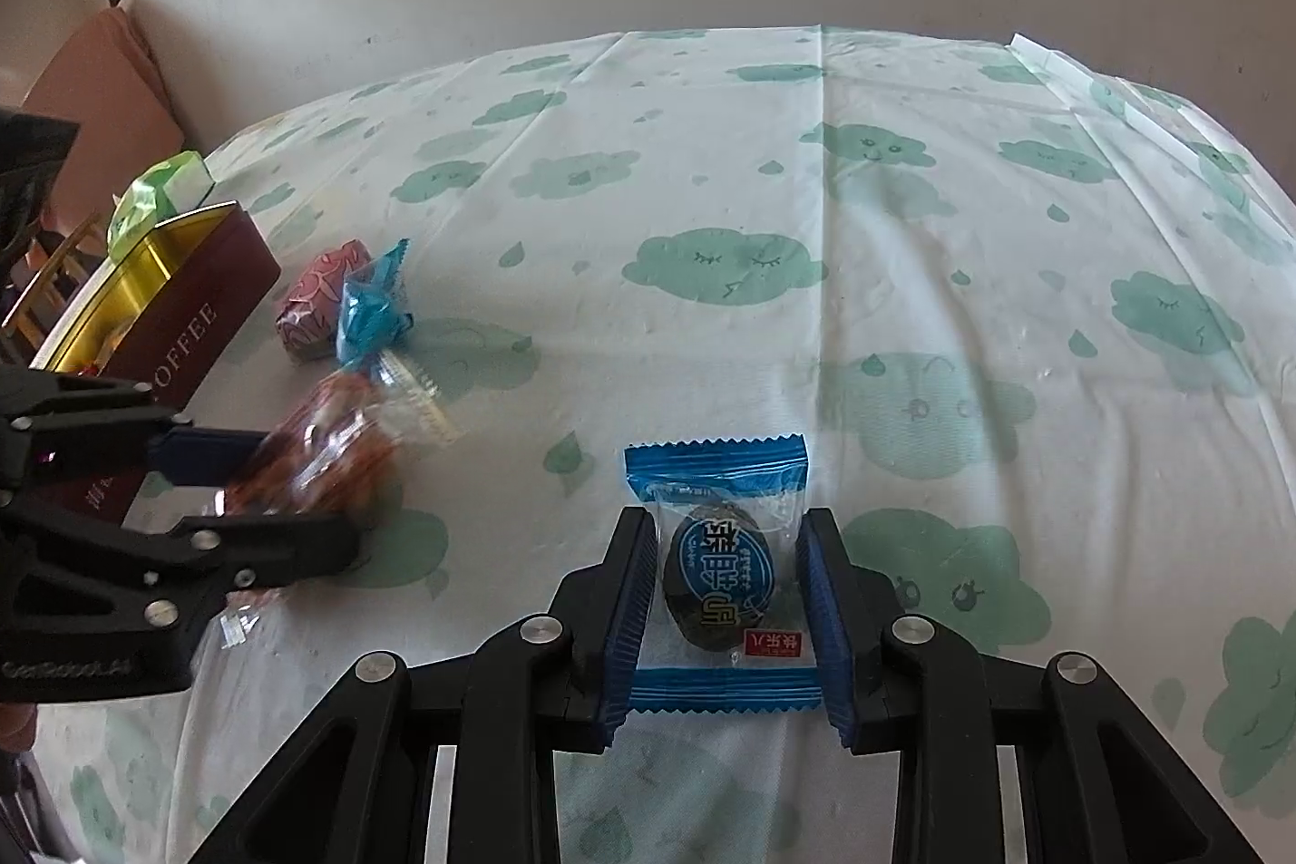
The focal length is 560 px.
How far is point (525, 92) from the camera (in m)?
0.364
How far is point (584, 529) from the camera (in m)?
0.138
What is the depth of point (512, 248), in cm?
22.3
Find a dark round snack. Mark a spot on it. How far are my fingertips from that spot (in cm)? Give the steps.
Where the fingertips would meet: pixel (727, 534), depth ≈ 12.9 cm
Dark round snack: pixel (718, 577), depth ≈ 10.5 cm
Ahead = object depth - fingertip depth = 10.5 - 12.9 = -2.4 cm
Right of the fingertips ≈ -0.2 cm
Down from the fingertips ≈ 0.2 cm
Total distance = sqrt(ahead^2 + right^2 + down^2) = sqrt((-2.4)^2 + (-0.2)^2 + 0.2^2) = 2.4 cm
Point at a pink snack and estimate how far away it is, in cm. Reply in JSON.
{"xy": [310, 307], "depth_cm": 17.7}
